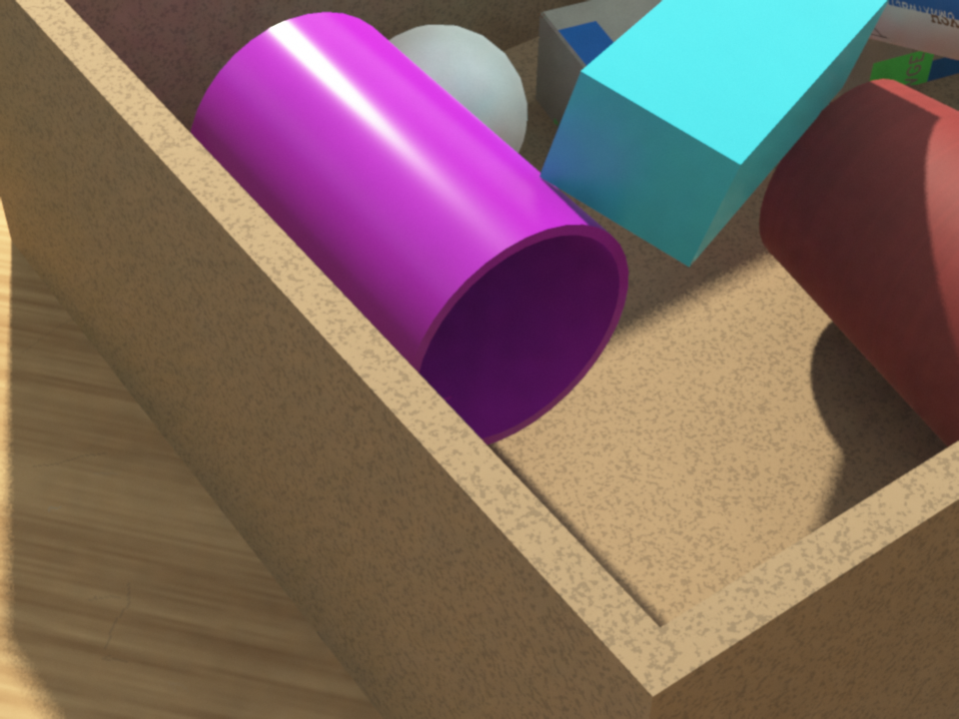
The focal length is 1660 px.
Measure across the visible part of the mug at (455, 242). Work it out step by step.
True span ~ 12.3 cm
Edge pixels: (259, 35), (584, 377)
Span in the image = sqrt((584 - 259)**2 + (377 - 35)**2) = 472 px
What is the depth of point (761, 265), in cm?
52.0
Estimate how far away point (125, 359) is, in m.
0.469
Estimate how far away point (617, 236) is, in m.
0.528
